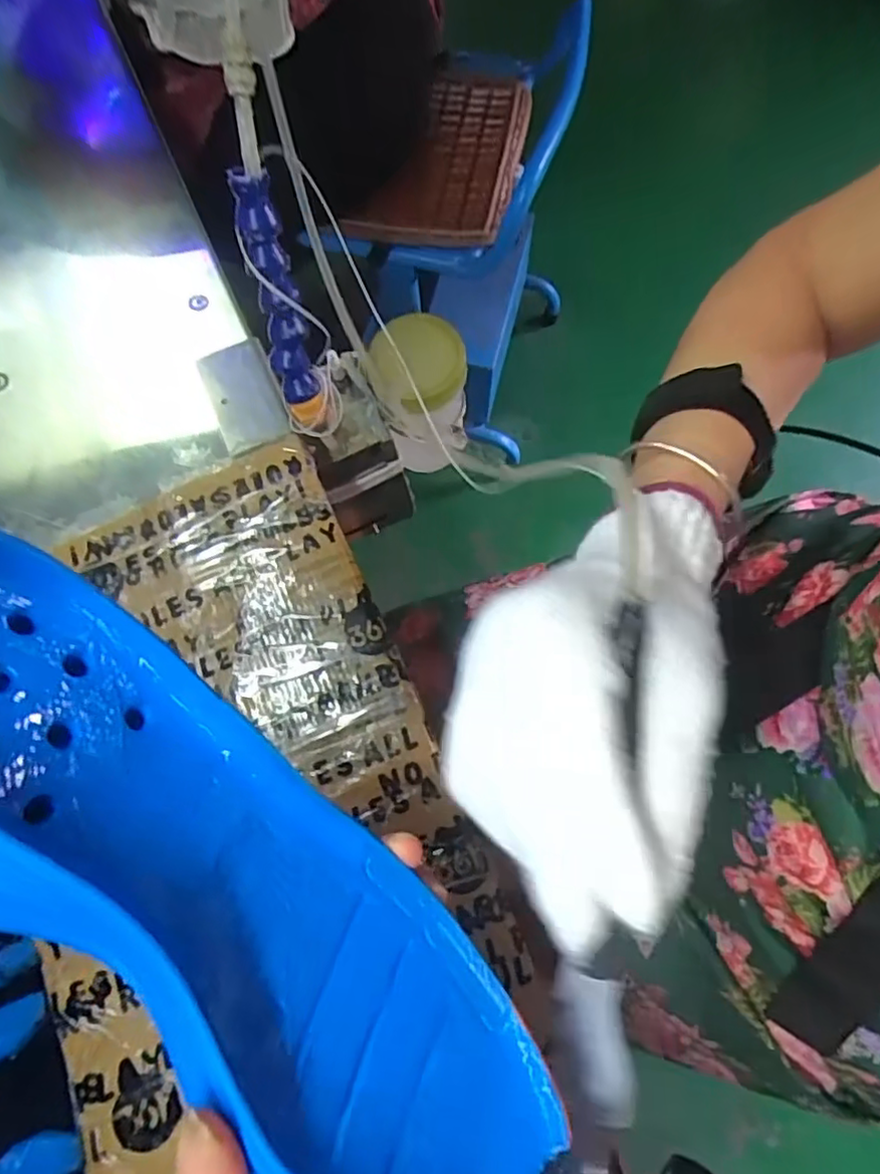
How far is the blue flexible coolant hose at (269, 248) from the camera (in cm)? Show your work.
Endpoints: (224, 64), (309, 432)
True size ≈ 22.0 cm
Size in pixels = √((309 - 224)² + (432 - 64)²) = 378 px
Focal length ≈ 650 px
Distance = focal length · true size / size in pixels = 650 · 22.0 / 378 = 37.8 cm
